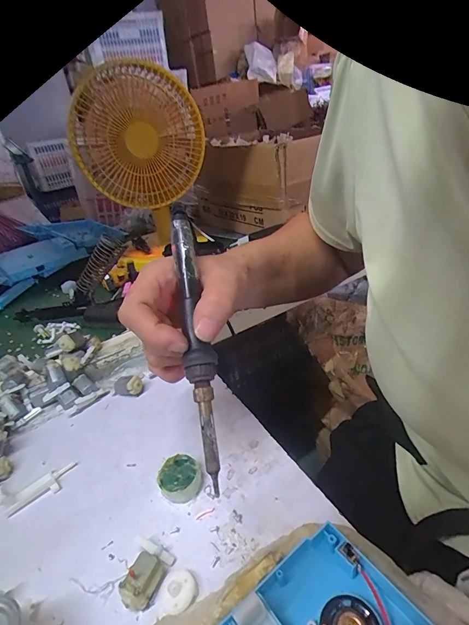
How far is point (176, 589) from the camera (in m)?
0.219
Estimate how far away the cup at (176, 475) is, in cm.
28.3
